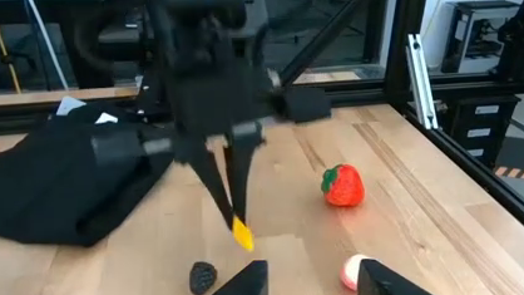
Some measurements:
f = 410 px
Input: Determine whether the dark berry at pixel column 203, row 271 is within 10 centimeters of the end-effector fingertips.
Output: No
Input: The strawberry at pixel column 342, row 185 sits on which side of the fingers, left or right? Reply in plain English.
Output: Going by the photo, right.
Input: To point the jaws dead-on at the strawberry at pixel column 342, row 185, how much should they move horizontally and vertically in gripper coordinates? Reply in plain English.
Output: Move the gripper 5.6 centimeters right and 6.8 centimeters down.
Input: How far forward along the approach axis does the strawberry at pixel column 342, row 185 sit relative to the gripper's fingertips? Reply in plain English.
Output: I'd say 31.0 centimeters.
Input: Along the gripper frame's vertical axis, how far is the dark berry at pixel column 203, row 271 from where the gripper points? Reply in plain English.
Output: Go 11.1 centimeters down.
